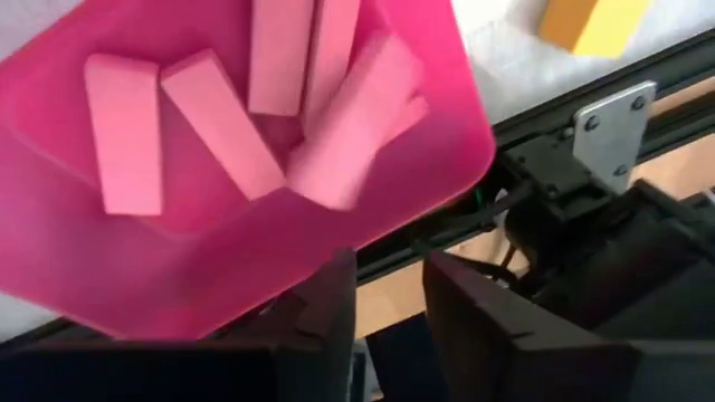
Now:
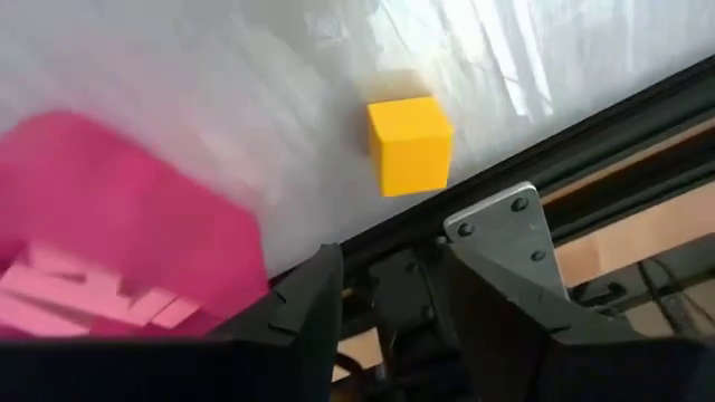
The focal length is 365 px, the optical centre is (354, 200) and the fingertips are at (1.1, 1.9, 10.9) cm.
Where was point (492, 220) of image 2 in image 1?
[613, 116]
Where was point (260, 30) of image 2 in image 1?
out of view
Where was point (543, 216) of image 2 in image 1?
[645, 123]
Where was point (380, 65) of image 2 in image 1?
out of view
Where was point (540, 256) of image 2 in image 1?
[622, 171]
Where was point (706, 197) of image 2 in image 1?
out of view
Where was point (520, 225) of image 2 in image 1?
[628, 127]
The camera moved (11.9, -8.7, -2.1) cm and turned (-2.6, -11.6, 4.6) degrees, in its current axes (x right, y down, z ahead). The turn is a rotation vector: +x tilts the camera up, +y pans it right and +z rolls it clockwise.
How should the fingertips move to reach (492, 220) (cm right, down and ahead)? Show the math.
In image 1: (613, 116)
Lens distortion: small
With the camera's turn undone = (613, 116) rotated by (2.6, 11.6, -4.6) degrees = (739, 52)
Shift in x = 739 − 492 = 247 px
Pixels from centre = 739 − 354 = 385 px
Depth = (focal length × move right − pixels from centre × move ahead) ÷ shift = (365 × 11.9 − 385 × (-2.1)) ÷ 247 = (4343.5 − (-808.5)) ÷ 247 = 5152 ÷ 247 = 20.9 cm
Right of the camera = (x − centre x) × depth ÷ focal length = (492 − 354) × 20.9 ÷ 365 = 7.9 cm
Down from the camera = (y − centre y) × depth ÷ focal length = (220 − 200) × 20.9 ÷ 365 = 1.1 cm
From the fingertips = (right, down, depth) − fingertips = (7.9, 1.1, 20.9) − (1.1, 1.9, 10.9) = (6.8, -0.8, 10.0) cm
Between the fingers? no
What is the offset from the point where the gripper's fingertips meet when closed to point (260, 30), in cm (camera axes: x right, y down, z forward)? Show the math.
In image 1: out of view, so can't triangulate
Depth ≈ 13.6 cm
Right of the camera = (x − centre x) × depth ÷ focal length = (260 − 354) × 13.6 ÷ 365 = -3.5 cm
Down from the camera = (y − centre y) × depth ÷ focal length = (30 − 200) × 13.6 ÷ 365 = -6.3 cm
From the fingertips = (right, down, depth) − fingertips = (-3.5, -6.3, 13.6) − (1.1, 1.9, 10.9) = (-4.6, -8.2, 2.7) cm
Between the fingers? no
